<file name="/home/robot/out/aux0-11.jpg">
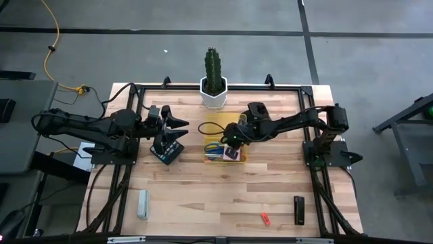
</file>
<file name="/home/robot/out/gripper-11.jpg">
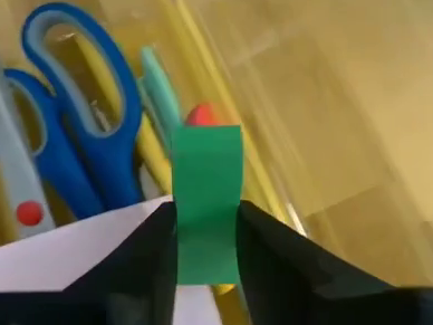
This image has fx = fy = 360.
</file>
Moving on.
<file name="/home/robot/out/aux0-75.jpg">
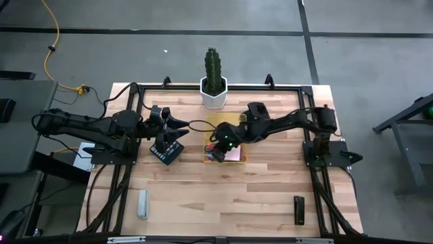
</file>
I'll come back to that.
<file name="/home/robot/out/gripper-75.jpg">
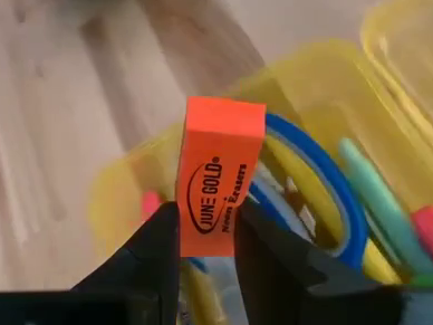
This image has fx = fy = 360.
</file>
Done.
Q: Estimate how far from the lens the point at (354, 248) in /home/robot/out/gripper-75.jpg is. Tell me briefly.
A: Depth: 12.7 centimetres.
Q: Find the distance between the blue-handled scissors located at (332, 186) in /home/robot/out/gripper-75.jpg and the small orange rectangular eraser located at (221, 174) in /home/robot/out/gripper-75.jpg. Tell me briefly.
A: Best guess: 6.1 centimetres.
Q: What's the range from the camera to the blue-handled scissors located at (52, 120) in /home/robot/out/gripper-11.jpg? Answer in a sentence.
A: The depth is 13.3 centimetres.
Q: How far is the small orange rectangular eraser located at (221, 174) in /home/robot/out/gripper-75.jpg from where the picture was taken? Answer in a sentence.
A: It's 9.2 centimetres away.
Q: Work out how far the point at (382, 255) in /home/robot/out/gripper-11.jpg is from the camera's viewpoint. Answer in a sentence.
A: I'd estimate 16.0 centimetres.
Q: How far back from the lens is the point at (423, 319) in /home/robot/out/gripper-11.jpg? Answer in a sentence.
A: That's 3.8 centimetres.
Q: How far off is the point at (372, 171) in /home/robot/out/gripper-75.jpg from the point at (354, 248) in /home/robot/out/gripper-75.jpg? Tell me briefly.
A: Roughly 3.4 centimetres.
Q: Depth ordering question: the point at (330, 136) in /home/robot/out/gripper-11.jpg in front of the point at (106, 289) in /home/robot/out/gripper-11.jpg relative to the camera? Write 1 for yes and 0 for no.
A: 0
